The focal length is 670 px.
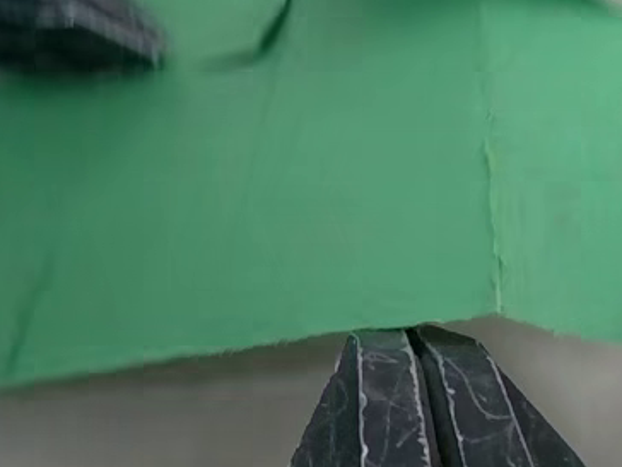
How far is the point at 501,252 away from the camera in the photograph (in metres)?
0.09

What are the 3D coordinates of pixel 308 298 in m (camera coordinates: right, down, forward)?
(0.000, 0.010, 0.102)

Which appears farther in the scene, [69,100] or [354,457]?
[69,100]

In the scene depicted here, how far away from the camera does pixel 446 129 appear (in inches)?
4.27

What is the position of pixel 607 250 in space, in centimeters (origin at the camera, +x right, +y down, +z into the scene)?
(4.3, 0.2, 9.4)

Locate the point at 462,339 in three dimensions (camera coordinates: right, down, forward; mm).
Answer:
(19, 14, 84)

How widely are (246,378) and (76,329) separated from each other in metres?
0.03

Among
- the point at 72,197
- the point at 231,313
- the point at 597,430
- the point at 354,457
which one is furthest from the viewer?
the point at 72,197

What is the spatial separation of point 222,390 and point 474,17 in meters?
0.08

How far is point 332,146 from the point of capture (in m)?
0.12

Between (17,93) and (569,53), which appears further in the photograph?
(17,93)

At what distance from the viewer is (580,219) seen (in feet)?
0.32

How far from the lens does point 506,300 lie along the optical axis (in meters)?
0.09

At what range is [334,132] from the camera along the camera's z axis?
4.66 inches

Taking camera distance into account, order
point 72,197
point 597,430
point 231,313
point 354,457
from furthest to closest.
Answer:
1. point 72,197
2. point 231,313
3. point 597,430
4. point 354,457

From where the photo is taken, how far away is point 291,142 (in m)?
0.12

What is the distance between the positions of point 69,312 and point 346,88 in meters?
0.06

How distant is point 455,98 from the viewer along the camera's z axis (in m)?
0.11

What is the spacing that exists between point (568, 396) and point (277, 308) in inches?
1.74

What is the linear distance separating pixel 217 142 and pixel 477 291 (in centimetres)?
6.0

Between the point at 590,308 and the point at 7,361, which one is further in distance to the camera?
the point at 7,361

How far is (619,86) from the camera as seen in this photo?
0.11 m

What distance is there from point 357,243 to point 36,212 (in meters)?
0.07
